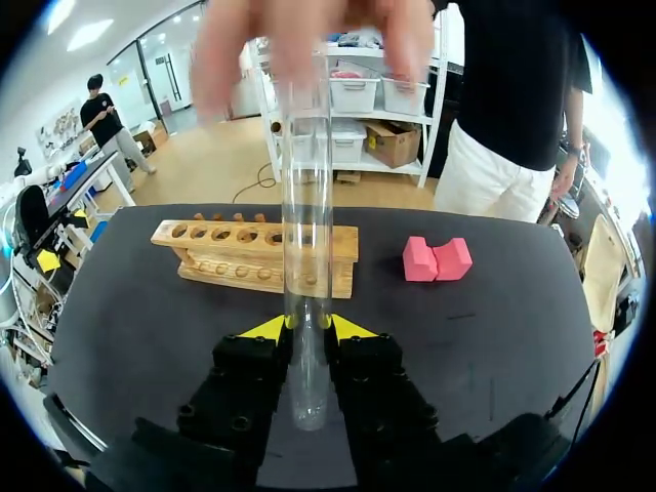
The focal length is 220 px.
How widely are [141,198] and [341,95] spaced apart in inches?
92.11

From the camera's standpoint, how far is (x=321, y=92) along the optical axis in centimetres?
8.9

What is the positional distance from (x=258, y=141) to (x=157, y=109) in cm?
269.0

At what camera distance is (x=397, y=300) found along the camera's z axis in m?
0.236

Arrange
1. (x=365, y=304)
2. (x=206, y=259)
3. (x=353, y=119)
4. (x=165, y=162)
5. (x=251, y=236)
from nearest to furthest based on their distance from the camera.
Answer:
(x=251, y=236) < (x=365, y=304) < (x=206, y=259) < (x=353, y=119) < (x=165, y=162)

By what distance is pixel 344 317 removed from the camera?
230 millimetres

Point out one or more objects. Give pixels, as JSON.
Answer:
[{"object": "rack", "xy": [257, 257]}, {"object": "clear glass test tube", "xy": [305, 205]}]

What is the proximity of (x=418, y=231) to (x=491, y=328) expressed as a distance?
182mm

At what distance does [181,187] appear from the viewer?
1.889 meters

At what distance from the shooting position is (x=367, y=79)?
92.1cm

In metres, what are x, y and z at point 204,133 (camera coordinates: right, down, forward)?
(-1.708, -1.627, 2.763)

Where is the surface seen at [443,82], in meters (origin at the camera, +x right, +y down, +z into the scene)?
(0.772, -0.940, 0.873)

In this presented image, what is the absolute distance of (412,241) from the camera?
0.795 ft

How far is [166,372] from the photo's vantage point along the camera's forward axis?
0.182 m

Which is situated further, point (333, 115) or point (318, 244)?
point (333, 115)

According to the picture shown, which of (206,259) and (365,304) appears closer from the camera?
(365,304)

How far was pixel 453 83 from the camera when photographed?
1.074m

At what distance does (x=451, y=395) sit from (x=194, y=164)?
272.9 centimetres
